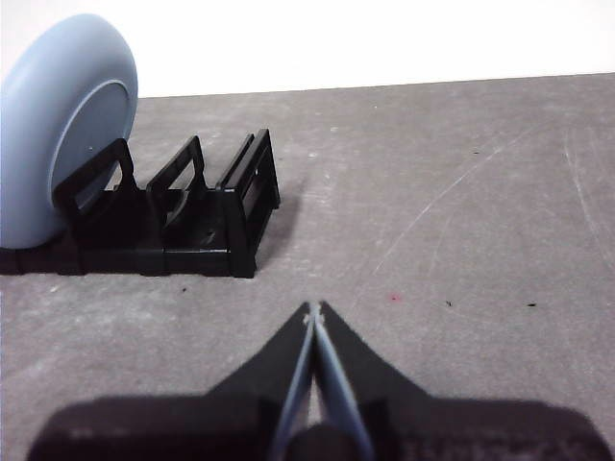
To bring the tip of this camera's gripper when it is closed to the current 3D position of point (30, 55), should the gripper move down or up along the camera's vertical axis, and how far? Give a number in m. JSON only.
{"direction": "up", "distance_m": 0.134}

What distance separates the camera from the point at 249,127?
628 mm

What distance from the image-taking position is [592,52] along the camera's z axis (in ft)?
2.25

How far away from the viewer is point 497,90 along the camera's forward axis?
2.183 feet

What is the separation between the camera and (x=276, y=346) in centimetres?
9.8

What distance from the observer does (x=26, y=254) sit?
0.36 m

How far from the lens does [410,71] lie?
736mm

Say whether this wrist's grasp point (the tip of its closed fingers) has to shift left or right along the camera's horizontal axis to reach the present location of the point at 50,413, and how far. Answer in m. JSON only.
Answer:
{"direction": "left", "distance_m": 0.153}

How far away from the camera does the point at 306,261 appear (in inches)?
13.85

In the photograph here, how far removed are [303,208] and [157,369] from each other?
0.20 meters

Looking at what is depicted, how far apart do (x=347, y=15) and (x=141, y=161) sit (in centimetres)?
40.5

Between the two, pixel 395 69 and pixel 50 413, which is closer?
pixel 50 413

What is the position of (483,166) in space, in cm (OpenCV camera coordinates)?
(17.8, -6.6, 46.0)

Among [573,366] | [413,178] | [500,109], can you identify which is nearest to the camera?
[573,366]

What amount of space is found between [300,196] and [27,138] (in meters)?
0.24

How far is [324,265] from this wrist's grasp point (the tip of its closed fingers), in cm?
21.2

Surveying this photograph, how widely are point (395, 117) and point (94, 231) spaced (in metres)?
0.41

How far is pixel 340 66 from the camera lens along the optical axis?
2.449 feet

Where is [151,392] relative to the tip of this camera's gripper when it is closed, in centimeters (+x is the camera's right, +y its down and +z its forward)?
(-9.7, 7.1, 12.4)

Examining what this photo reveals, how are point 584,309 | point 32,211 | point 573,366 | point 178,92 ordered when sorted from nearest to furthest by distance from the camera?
1. point 573,366
2. point 584,309
3. point 32,211
4. point 178,92

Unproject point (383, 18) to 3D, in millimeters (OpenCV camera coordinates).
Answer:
(110, -339, 700)

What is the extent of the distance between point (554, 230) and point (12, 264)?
45.1 cm

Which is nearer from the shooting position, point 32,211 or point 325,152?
point 32,211

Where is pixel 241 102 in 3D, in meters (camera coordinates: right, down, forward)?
(-0.124, -0.214, 0.731)

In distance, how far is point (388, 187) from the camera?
44.2cm

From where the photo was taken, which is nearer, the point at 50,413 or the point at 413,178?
the point at 50,413

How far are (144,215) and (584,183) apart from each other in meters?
0.42
